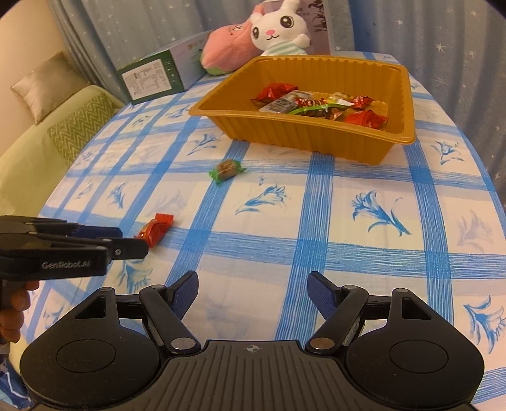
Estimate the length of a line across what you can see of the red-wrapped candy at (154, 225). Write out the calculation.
Physical span ≈ 2.3 cm
Edge pixels: (148, 221), (165, 234)
Apparent span = √((165 − 148)² + (234 − 221)²) = 21 px
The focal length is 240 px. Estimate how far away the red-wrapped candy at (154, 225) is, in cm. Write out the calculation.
Distance = focal length × physical span ÷ apparent span = 240 × 2.3 ÷ 21 = 26.3 cm
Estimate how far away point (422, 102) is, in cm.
29.7
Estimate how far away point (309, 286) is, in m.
0.132
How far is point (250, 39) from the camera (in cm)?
45.4
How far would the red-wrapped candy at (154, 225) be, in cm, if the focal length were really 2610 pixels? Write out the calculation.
Distance = focal length × physical span ÷ apparent span = 2610 × 2.3 ÷ 21 = 285.9 cm
